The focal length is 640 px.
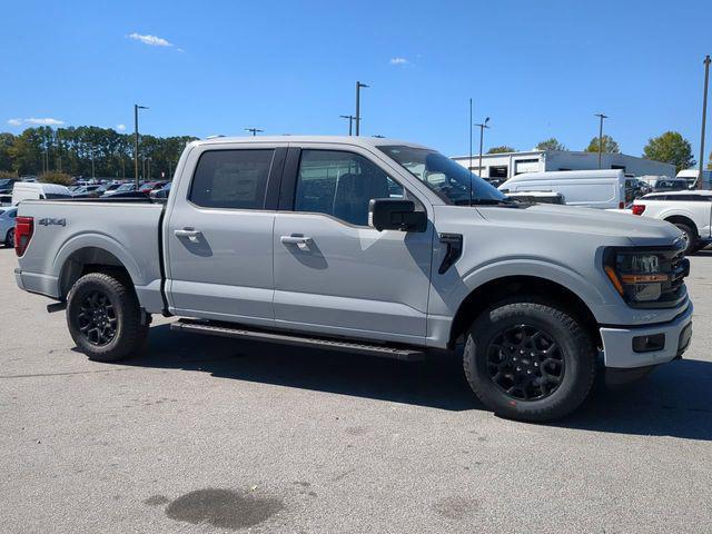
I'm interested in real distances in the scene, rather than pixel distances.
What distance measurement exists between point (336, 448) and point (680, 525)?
1954 millimetres

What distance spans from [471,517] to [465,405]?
1.71 m

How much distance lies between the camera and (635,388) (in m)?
5.25

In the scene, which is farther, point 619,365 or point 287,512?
point 619,365

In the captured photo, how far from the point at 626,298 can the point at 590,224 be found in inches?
21.7

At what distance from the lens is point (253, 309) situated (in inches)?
206

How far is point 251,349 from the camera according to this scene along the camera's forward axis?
6598 millimetres

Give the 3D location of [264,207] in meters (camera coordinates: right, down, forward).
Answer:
(-0.75, -0.49, 5.20)

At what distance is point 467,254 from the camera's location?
14.7 feet

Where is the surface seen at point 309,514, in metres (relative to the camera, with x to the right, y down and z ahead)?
(-0.24, 1.26, 3.24)

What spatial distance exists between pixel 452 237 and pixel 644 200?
1458cm

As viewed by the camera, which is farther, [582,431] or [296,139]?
[296,139]

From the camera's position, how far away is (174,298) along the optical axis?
219 inches

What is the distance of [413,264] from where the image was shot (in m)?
4.61

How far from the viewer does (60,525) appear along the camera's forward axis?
3.15 metres

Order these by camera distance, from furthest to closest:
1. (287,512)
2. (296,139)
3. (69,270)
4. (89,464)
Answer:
1. (69,270)
2. (296,139)
3. (89,464)
4. (287,512)

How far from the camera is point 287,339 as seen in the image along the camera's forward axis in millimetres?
5062

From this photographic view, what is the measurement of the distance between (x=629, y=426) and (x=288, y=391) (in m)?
2.58

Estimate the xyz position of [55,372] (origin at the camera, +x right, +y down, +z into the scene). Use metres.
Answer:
(-2.73, 0.95, 5.77)

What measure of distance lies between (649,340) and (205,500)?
9.61 ft

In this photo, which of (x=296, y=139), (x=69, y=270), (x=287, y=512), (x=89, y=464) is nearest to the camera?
(x=287, y=512)

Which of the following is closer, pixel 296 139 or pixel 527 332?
pixel 527 332

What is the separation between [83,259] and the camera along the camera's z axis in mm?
6195
